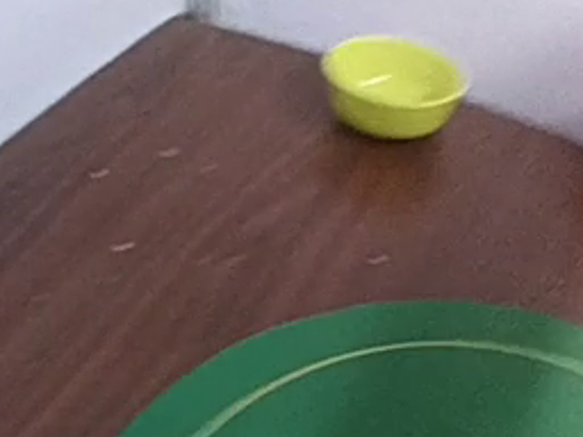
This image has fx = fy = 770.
Please compare point column 196, row 399 and point column 80, row 94 and say which is nearer to the camera.
point column 196, row 399
Check whether point column 48, row 435 lies at a greater depth than point column 354, row 178.
no
What's the depth of point column 331, row 269 in this frame, in cm? A rough figure will do.
51 centimeters
What's farther from the viewpoint: point column 338, row 110 or point column 203, row 340?
point column 338, row 110
How far is it from point column 338, row 110 over to point column 331, row 269, in cm? A rough figure will do.
17 centimeters
In three-dimensional space, how far apart are point column 203, row 340 and point column 48, row 435, in cm? A rough figure will do.
11 centimeters
